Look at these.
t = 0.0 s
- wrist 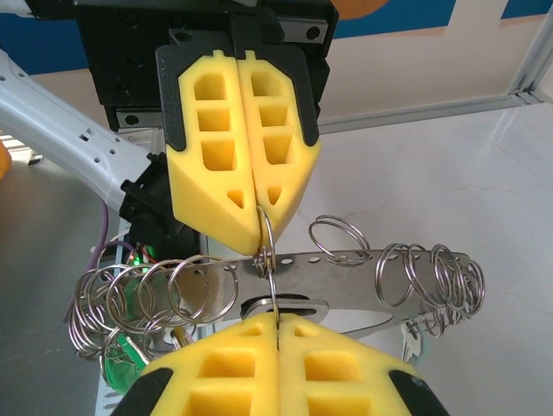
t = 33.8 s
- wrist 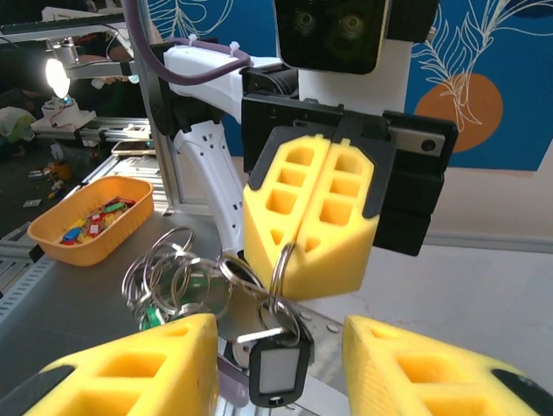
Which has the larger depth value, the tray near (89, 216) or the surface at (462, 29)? Between the tray near (89, 216) and the surface at (462, 29), the more distant from the lens is the tray near (89, 216).
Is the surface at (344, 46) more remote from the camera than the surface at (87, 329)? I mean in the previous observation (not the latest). yes
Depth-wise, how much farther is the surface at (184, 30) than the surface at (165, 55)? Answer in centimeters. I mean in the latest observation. The range offset of the surface at (184, 30) beyond the surface at (165, 55) is 22.0 centimetres.
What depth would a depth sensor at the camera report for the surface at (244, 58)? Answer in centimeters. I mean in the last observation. The surface at (244, 58) appears at a camera distance of 33.9 centimetres.
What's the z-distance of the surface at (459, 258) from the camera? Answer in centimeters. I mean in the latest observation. Relative to the camera, the surface at (459, 258) sits at a depth of 67.8 centimetres.
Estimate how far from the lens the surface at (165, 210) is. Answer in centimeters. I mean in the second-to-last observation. Seen from the camera, the surface at (165, 210) lies at a depth of 36.0 centimetres.
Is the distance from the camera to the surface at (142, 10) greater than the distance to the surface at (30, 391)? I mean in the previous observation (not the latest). no
